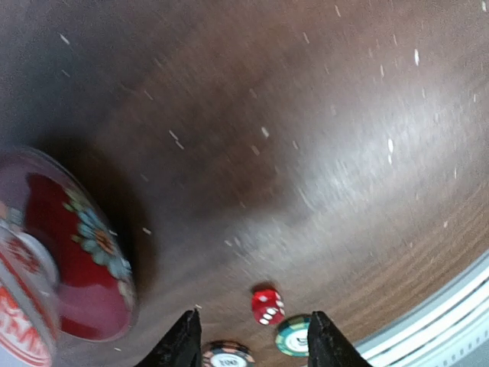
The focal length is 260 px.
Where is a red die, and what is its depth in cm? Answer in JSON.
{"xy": [267, 305], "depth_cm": 13.8}
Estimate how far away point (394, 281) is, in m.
0.15
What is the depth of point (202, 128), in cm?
12.1
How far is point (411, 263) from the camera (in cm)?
14.1
